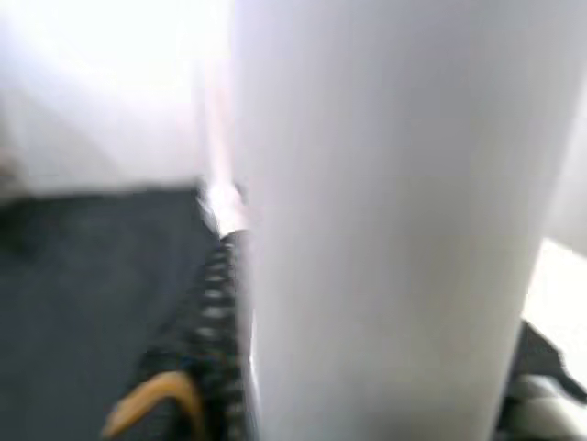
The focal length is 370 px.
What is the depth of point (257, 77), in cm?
5.4
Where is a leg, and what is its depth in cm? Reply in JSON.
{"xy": [384, 229], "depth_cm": 5.3}
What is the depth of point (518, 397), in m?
0.063
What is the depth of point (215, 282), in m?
0.077
